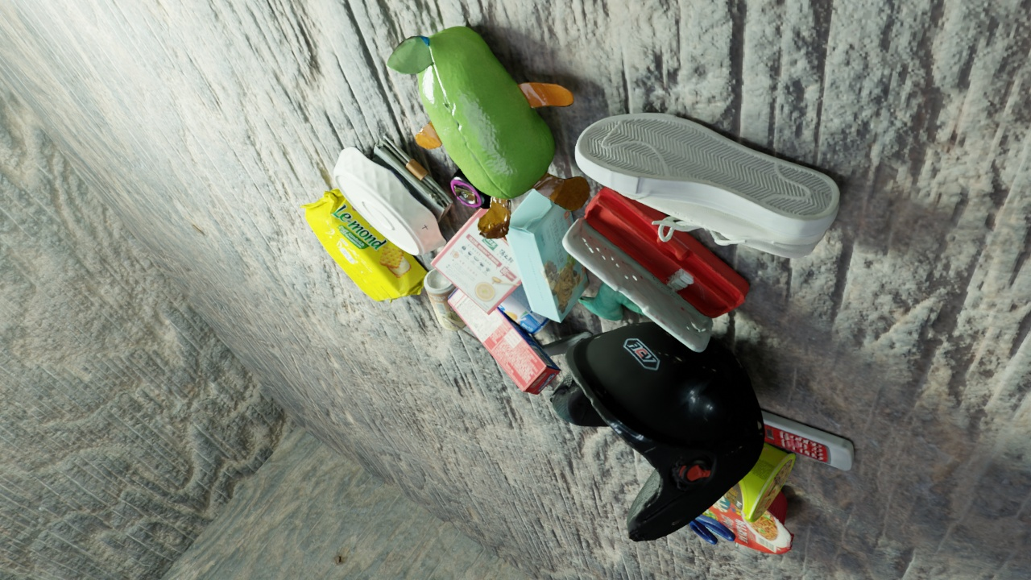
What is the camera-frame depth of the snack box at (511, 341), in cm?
113.7
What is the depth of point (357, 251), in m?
1.279
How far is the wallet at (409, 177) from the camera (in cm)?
104.8
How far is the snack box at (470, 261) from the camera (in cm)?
103.7
